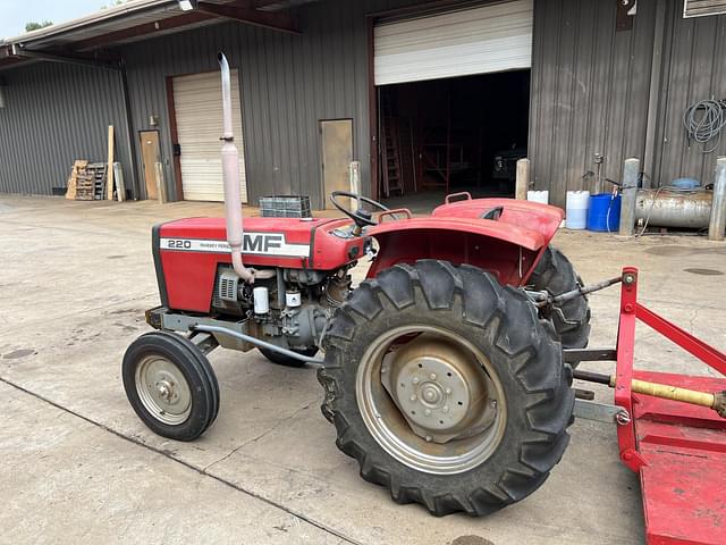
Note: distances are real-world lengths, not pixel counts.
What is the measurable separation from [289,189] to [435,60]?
174 inches

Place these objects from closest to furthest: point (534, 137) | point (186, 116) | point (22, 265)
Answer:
point (22, 265) < point (534, 137) < point (186, 116)

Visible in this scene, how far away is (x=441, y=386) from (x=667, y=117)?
26.8ft

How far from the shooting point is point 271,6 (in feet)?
37.4

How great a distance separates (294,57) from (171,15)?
2.95 m

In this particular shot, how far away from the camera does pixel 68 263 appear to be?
7426mm

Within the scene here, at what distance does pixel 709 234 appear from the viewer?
25.1 ft

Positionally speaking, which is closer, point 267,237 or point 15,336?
point 267,237

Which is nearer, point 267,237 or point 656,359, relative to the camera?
point 267,237

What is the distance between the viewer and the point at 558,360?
6.39 ft

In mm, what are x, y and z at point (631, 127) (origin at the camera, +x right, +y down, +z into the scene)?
(4201, -2265, 8836)

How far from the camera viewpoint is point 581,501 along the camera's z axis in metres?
2.27

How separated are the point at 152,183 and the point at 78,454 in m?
14.5

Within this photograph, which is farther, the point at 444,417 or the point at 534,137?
the point at 534,137

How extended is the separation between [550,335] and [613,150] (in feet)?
26.2

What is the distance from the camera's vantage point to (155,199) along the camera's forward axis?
16.1 metres

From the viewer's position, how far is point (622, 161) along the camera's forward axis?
897 cm

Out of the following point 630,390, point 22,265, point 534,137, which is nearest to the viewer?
point 630,390

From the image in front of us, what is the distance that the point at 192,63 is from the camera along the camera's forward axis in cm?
1398

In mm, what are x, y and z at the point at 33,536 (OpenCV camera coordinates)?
(-1258, 1007, 2154)

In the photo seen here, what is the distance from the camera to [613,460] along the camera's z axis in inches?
101

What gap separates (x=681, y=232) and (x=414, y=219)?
7403 mm

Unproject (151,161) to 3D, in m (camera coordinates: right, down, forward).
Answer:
(-5.94, -3.10, 15.84)
